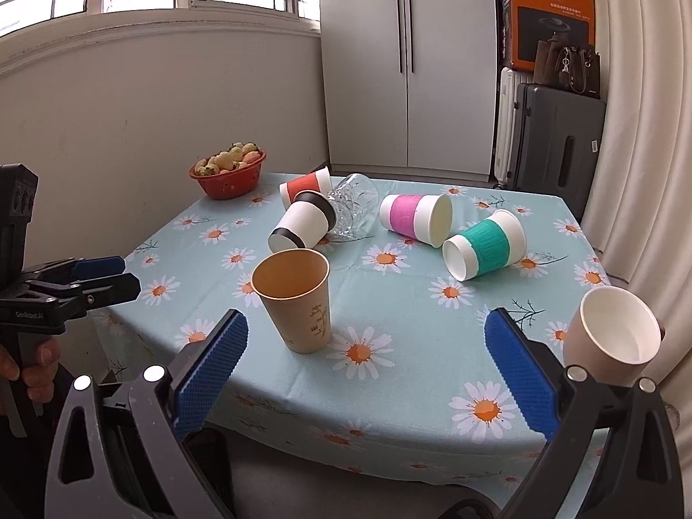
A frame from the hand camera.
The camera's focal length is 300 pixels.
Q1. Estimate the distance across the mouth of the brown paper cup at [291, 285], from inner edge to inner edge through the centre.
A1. ~6.4 centimeters

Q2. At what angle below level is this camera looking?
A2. ~37°

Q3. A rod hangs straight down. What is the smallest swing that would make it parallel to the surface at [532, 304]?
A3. ~90°

